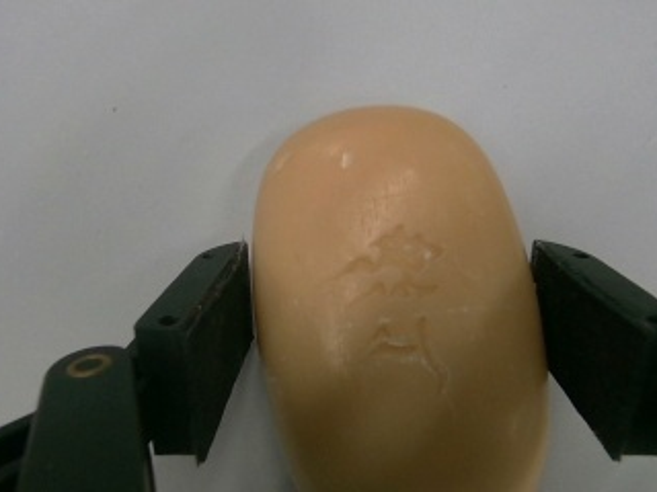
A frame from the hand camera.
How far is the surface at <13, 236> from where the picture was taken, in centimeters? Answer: ~11.1 cm.
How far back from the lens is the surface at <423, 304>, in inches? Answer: ~3.0 in.
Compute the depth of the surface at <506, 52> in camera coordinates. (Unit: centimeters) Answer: ~11.6 cm.
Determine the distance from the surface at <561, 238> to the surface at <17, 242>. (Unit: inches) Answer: ~5.3 in.
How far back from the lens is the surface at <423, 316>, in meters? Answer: ~0.075 m.
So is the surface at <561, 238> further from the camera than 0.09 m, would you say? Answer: Yes.
